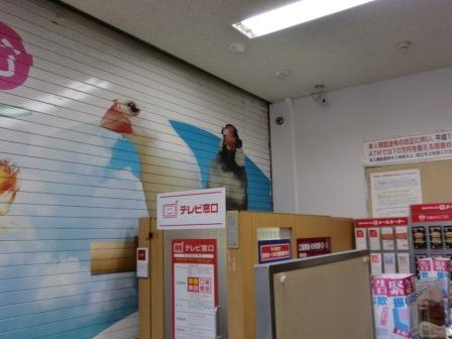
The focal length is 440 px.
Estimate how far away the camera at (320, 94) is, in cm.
442.6
